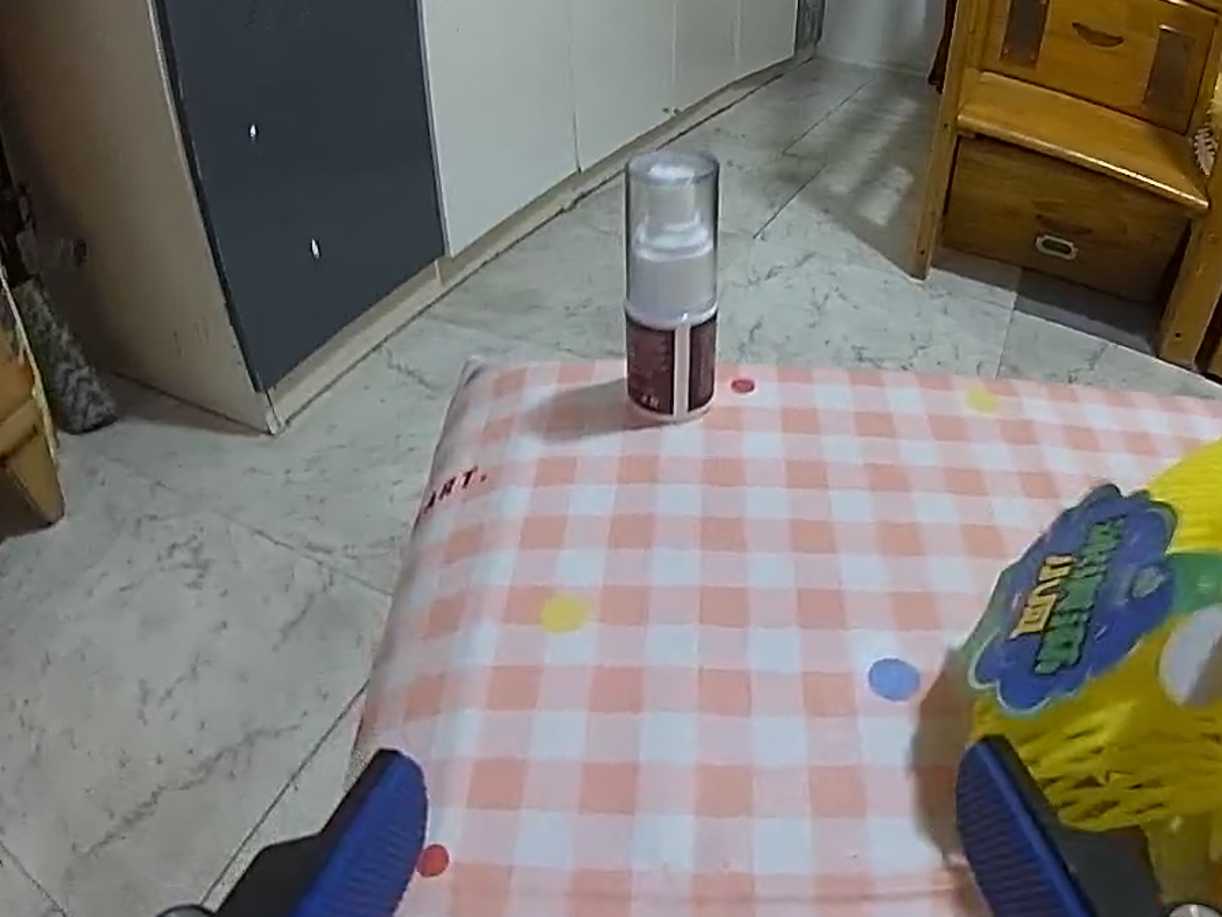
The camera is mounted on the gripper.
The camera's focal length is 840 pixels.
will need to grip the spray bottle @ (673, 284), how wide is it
approx. 32 mm
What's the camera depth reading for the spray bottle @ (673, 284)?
approx. 275 mm
